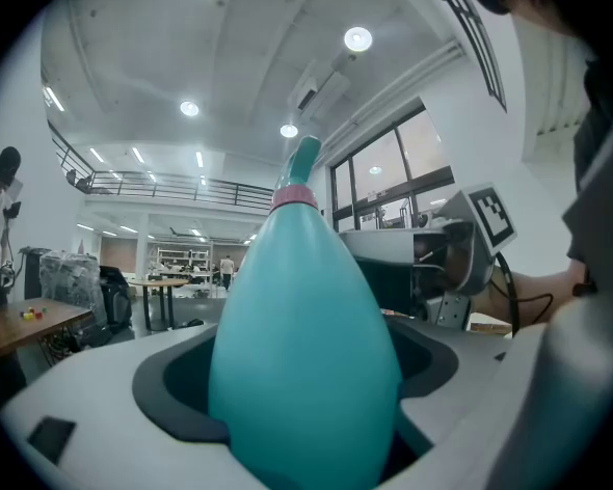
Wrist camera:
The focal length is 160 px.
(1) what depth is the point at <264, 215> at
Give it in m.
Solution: The depth is 4.493 m.
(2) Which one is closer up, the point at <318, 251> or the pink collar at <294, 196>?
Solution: The nearer one is the point at <318, 251>.
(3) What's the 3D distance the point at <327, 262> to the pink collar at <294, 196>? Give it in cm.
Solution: Roughly 5.2 cm in a straight line.
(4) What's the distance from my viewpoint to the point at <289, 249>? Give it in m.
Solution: Close to 0.067 m.
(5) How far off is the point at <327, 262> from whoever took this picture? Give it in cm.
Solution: It's about 6.4 cm away.
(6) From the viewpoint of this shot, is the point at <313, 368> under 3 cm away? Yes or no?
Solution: no
